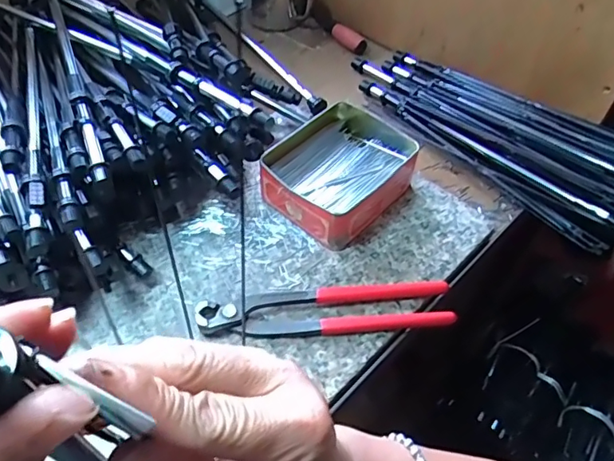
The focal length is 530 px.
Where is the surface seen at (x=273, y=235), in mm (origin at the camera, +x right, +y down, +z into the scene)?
(-30, 5, 466)

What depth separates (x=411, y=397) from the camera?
99.8 centimetres

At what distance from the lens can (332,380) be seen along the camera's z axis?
0.388 meters

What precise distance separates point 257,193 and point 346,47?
0.290m

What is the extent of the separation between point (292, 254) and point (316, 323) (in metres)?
0.076

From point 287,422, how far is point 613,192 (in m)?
0.411

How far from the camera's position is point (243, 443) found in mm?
167

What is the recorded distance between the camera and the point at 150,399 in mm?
154

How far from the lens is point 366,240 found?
0.466 metres

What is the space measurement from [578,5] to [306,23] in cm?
35.5

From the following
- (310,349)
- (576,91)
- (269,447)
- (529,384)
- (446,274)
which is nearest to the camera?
(269,447)

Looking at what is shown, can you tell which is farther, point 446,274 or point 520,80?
point 520,80

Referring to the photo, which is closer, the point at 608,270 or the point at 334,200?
the point at 334,200

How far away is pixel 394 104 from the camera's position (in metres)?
0.597

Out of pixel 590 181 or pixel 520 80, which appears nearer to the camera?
pixel 590 181

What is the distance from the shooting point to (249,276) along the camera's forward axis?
44.2cm

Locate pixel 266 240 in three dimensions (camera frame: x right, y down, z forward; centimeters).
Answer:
(-3.5, 0.9, 46.3)

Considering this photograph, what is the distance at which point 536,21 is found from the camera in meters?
0.535

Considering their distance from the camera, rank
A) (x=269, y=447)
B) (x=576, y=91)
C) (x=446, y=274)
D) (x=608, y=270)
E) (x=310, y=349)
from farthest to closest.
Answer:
(x=608, y=270), (x=576, y=91), (x=446, y=274), (x=310, y=349), (x=269, y=447)

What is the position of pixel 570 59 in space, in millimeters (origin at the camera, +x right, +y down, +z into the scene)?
(264, -171, 528)

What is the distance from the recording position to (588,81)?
53.0 centimetres

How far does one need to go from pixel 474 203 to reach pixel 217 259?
0.884ft

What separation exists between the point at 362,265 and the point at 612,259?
1.026 m
